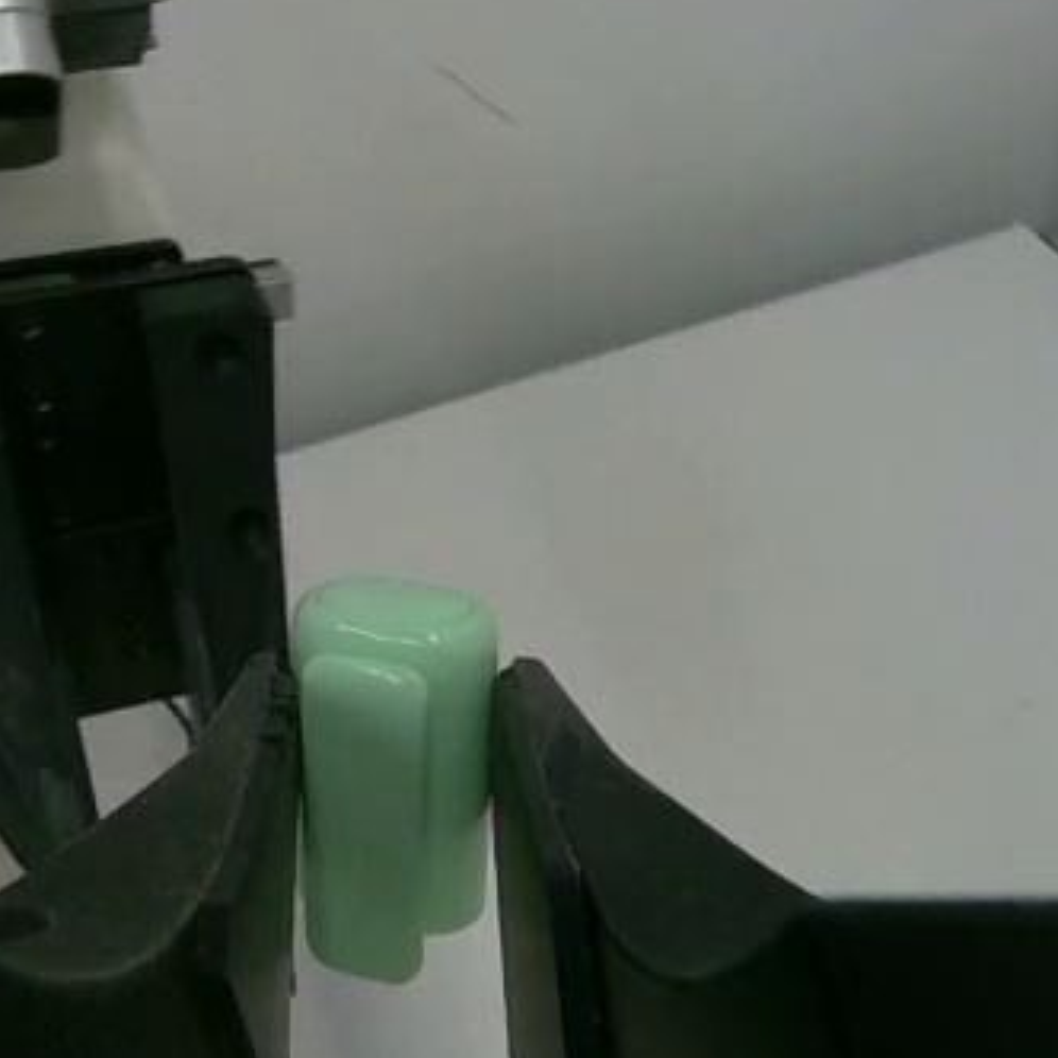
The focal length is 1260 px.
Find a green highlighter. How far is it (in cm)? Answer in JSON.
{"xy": [396, 661], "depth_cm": 12.9}
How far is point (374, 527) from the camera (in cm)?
77.6
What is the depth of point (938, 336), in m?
0.803
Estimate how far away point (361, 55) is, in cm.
77.3
